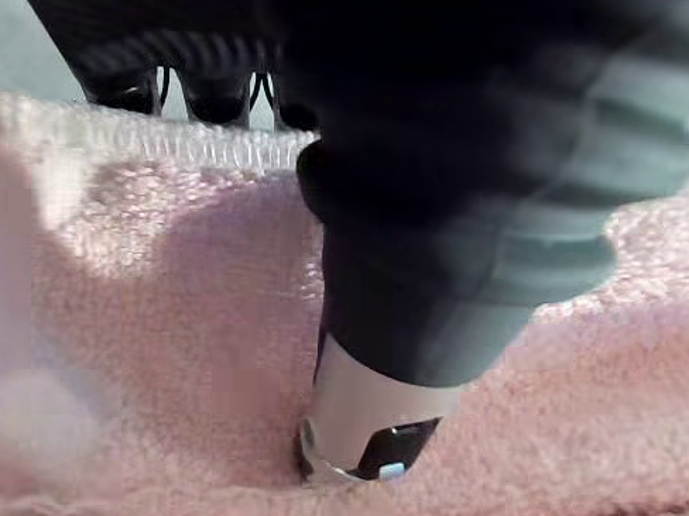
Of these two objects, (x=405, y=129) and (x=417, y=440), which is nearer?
(x=405, y=129)

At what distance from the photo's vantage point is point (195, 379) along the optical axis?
10.1 centimetres

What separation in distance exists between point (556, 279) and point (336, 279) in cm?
3.2

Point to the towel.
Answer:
(134, 343)

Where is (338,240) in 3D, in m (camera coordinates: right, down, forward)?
(-0.001, -0.003, 0.067)

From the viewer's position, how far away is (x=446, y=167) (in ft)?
0.177

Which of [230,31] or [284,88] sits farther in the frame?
[230,31]

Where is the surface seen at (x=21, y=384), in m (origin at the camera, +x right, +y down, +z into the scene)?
(-0.093, 0.036, 0.116)

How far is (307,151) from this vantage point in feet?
0.227

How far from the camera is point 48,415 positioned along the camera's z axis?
10.8 cm

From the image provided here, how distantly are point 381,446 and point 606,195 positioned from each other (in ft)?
0.169

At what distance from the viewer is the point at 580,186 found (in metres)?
0.054

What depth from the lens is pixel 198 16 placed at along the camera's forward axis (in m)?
0.086

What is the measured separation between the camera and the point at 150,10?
0.290 feet

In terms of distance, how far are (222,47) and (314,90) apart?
0.045m

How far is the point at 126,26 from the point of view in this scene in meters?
0.093

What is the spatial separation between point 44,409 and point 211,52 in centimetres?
10.1
